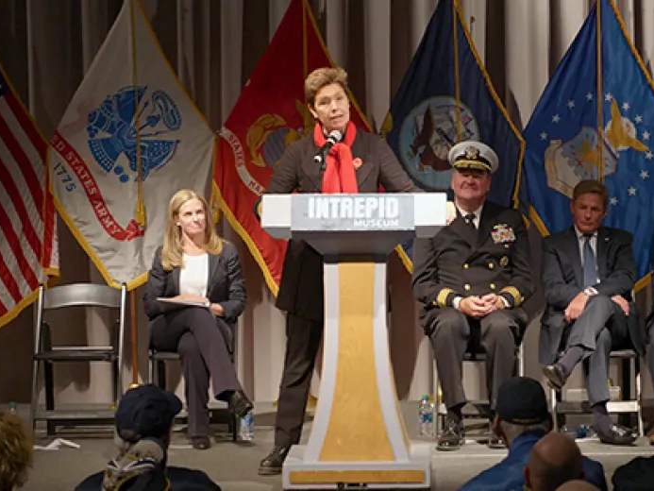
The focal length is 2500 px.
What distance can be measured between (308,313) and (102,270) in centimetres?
373

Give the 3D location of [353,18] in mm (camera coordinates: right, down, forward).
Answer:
(149, -1283, 14124)

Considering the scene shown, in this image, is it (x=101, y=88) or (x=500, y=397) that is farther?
(x=101, y=88)

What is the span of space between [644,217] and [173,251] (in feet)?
8.37

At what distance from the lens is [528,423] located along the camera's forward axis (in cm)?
676

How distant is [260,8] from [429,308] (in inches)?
124

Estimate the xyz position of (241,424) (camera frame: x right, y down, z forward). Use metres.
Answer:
(-0.40, 0.83, 11.58)

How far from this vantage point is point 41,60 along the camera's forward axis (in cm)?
1413

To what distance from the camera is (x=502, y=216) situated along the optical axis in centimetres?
1178

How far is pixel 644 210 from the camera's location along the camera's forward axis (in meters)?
13.0

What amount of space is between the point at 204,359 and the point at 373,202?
346 centimetres

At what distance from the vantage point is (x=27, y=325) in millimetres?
14379

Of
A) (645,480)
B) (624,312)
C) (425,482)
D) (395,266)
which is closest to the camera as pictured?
(645,480)

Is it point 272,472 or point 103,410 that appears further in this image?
point 103,410

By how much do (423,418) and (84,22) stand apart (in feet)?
11.4

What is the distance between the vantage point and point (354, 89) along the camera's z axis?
14124mm

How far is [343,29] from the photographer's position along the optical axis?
14086 mm

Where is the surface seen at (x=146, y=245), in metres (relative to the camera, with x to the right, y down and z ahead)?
(-0.96, 0.00, 13.35)

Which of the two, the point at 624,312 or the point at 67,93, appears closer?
the point at 624,312

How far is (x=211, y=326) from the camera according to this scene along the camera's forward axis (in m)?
11.6

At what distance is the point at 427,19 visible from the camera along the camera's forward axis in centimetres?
1403

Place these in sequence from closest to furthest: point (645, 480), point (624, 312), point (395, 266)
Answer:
point (645, 480)
point (624, 312)
point (395, 266)

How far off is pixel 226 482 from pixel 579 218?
120 inches
